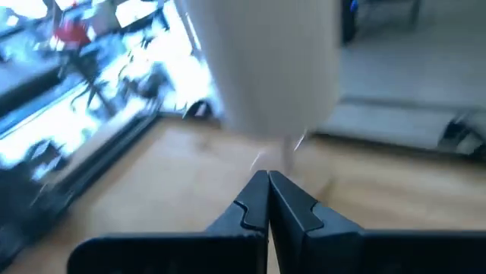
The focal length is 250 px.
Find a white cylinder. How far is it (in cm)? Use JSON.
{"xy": [269, 38], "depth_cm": 21.3}
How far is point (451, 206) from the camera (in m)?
0.34
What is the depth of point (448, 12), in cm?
273.6
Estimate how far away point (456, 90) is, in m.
1.82
